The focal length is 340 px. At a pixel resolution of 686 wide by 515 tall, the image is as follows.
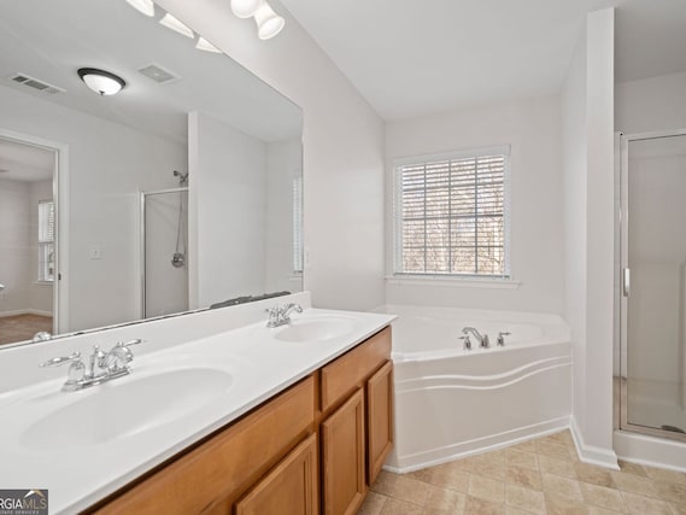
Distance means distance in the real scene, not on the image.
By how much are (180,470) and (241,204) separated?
1238mm

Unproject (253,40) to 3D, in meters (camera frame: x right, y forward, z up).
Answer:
(-0.43, 1.69, 1.07)

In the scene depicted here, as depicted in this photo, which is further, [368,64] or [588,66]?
[368,64]

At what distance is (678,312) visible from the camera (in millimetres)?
2010

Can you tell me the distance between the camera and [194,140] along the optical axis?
140cm

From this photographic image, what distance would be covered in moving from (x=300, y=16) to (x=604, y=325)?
246 centimetres

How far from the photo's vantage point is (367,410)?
4.76ft

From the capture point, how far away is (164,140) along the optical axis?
1.28 metres

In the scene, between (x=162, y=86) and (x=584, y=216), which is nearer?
(x=162, y=86)

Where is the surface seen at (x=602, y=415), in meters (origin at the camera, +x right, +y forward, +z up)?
(1.46, 1.84, -0.89)

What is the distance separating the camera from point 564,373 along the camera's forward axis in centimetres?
219

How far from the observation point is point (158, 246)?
4.12 ft

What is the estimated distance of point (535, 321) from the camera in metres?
2.82

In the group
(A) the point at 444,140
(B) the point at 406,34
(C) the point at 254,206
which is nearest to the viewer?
(C) the point at 254,206

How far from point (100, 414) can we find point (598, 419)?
232 centimetres

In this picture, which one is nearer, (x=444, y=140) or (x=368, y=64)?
(x=368, y=64)

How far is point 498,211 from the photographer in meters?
3.03

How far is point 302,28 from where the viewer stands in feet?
6.73

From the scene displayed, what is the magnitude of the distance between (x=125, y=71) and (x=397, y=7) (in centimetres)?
147

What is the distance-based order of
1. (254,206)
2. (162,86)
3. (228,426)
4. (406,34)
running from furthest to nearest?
1. (406,34)
2. (254,206)
3. (162,86)
4. (228,426)

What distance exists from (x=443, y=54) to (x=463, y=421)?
2.37 m

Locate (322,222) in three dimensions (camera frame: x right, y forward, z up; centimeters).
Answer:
(-13, 225, 23)

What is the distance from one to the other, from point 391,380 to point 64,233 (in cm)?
146
